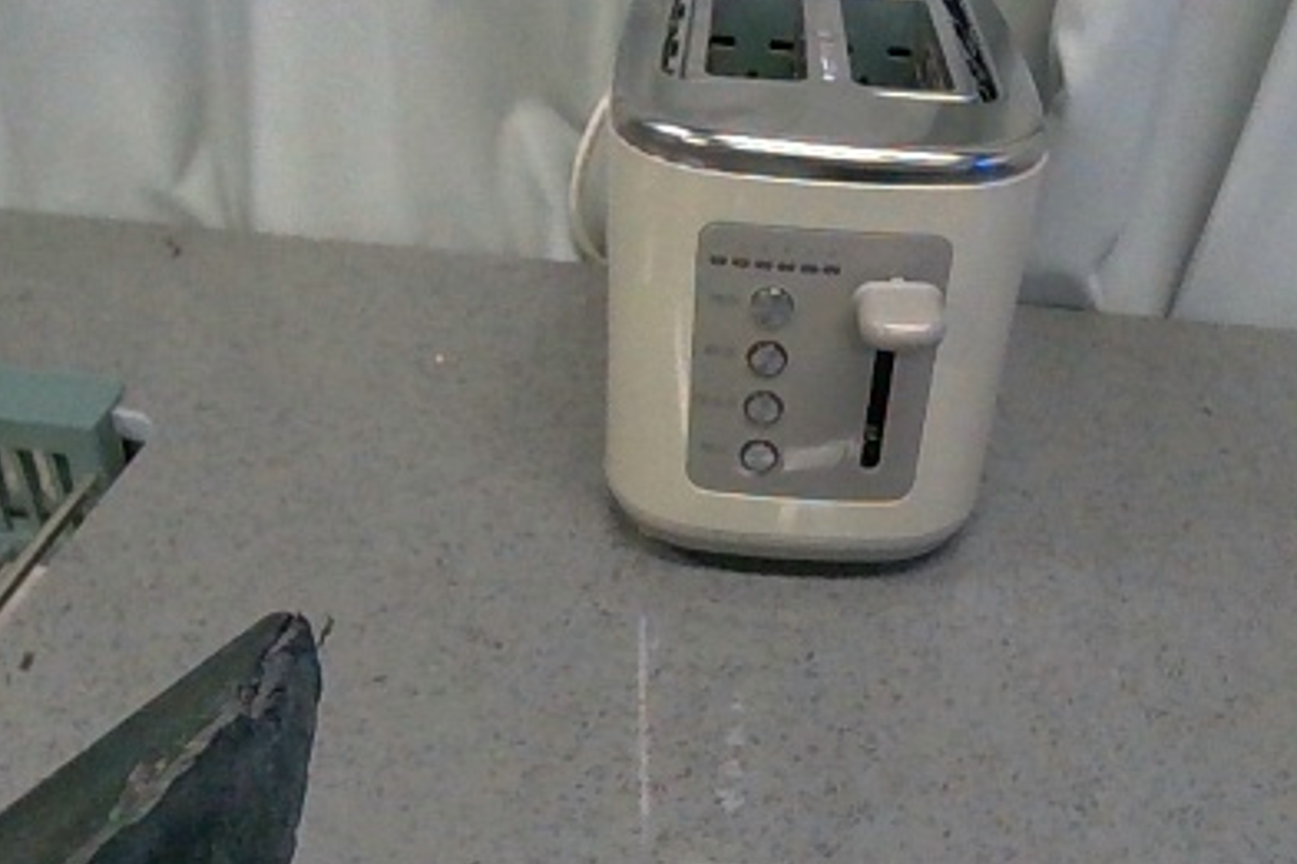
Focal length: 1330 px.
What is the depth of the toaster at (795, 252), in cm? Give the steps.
Physical size: about 14.3 cm
Opposite edges: (605, 242), (1022, 264)
Size in pixels = sqrt((1022 - 605)^2 + (264 - 242)^2) = 418 px
Depth = focal length * physical size / size in pixels = 1330 * 14.3 / 418 = 45.5 cm
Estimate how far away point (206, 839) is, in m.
0.081
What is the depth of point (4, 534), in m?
0.613
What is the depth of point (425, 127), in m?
0.707
